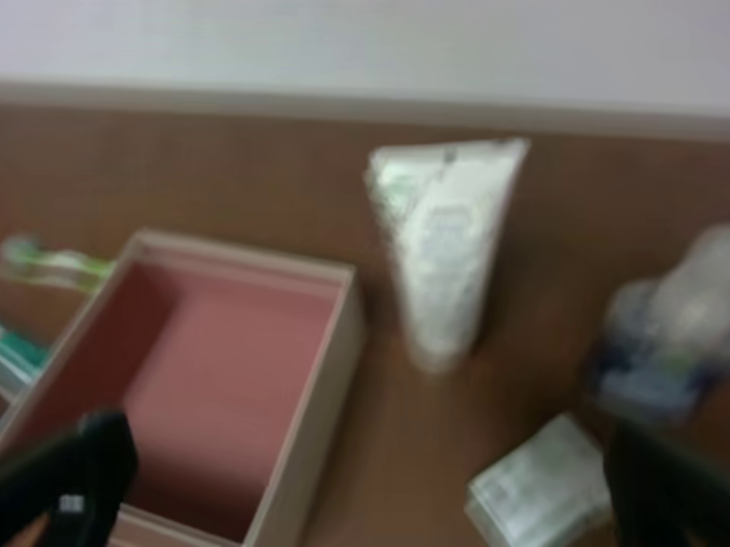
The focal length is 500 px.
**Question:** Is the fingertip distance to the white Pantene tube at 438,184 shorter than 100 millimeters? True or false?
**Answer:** false

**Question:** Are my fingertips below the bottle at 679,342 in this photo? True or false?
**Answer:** true

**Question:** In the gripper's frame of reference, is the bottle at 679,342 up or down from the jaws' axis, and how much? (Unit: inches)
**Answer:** 3.2 down

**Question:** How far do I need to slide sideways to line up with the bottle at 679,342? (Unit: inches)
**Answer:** 7.1 to the right

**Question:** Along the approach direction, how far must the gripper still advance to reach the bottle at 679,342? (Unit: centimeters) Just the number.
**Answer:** 16.7

